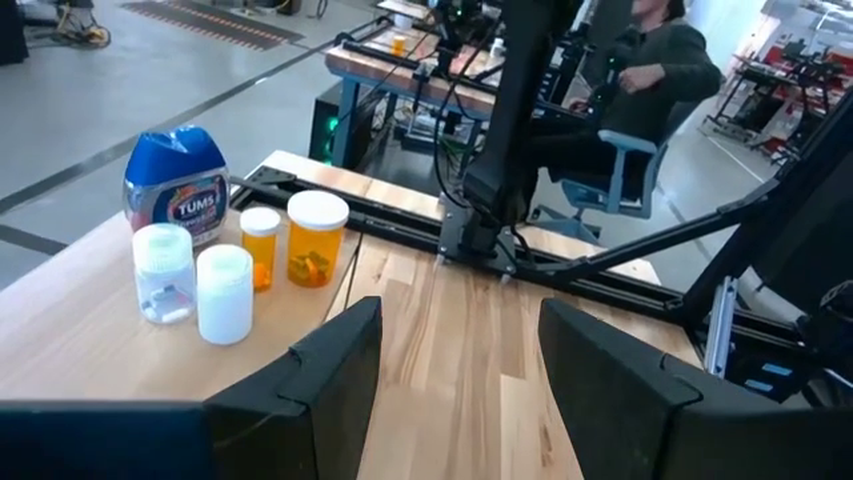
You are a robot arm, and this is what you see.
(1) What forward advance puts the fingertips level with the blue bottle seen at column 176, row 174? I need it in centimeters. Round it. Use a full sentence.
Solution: The along-axis distance from the fingertips to the blue bottle seen at column 176, row 174 works out to 21 centimeters.
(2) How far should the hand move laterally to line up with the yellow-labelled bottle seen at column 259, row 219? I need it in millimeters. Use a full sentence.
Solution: Laterally, the yellow-labelled bottle seen at column 259, row 219 lies away from the gripper tips by 132 millimeters left.
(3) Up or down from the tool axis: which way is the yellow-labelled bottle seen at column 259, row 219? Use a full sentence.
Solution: To aim directly at the yellow-labelled bottle seen at column 259, row 219, the end effector must shift, in its own frame, down.
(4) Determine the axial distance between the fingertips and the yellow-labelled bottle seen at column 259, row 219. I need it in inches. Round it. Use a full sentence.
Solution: Counting only the direction the gripper points, the yellow-labelled bottle seen at column 259, row 219 is ahead of the jaw tips by 8 inches.
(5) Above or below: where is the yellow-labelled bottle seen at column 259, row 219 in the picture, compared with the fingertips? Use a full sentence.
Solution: In the picture, the yellow-labelled bottle seen at column 259, row 219 is above the fingertips.
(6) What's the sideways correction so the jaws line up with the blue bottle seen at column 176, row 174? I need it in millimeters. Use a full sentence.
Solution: Measured sideways from the fingers, the position of the blue bottle seen at column 176, row 174 is 192 millimeters left.
